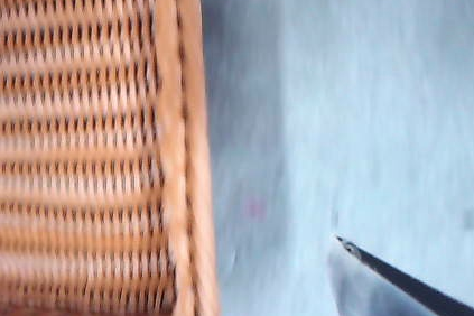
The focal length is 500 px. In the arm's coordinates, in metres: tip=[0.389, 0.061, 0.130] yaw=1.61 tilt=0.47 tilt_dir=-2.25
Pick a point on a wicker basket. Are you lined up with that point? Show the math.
Wicker basket: pixel (3, 33)
Where the gripper would land: (251, 188)
Gap right in the picture ≈ -0.125 m
Gap up in the picture ≈ 0.075 m
Picture right, in the arm's axes = (cos(yaw), sin(yaw)) = (cos(1.61), sin(1.61)) = (-0.039, 0.999)
Picture up, in the arm's axes = (-sin(yaw), cos(yaw)) = (-0.999, -0.039)
Move = gap right × picture right + gap up × picture up = -0.125 × (-0.039, 0.999) + 0.075 × (-0.999, -0.039) = (-0.070, -0.128) m
Goal = tip + move = (0.389, 0.061) + (-0.070, -0.128) = (0.319, -0.067) m
Length of the move = √((-0.070)² + (-0.128)²) = 0.146 m
Lined up (within 0.02 m)? 0.146 ≥ 0.02, so no
